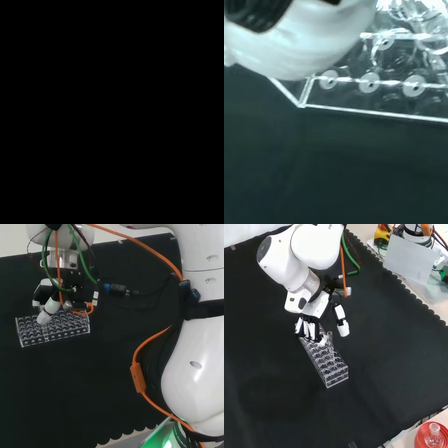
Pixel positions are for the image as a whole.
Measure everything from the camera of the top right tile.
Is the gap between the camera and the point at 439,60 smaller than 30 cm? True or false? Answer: True.
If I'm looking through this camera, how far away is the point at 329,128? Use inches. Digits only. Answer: 10.3
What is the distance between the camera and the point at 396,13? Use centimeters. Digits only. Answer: 27.2
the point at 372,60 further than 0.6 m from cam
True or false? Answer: False.
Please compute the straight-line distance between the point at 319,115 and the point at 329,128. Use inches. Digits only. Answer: 0.4
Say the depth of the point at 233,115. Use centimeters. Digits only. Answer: 29.5
